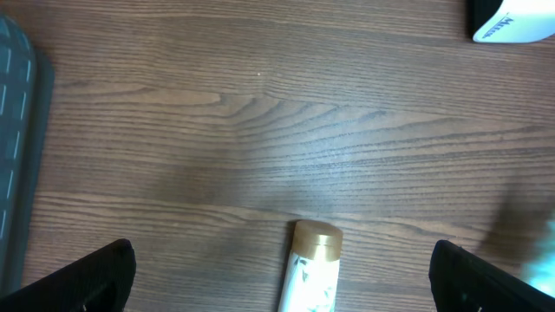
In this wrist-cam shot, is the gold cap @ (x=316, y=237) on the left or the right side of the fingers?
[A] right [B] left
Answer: A
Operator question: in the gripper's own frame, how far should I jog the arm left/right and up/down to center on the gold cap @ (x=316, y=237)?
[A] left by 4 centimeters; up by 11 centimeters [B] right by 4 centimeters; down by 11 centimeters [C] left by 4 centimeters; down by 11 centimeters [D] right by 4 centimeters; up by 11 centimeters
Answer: B
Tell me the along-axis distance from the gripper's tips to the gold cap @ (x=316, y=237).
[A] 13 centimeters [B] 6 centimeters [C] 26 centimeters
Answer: A
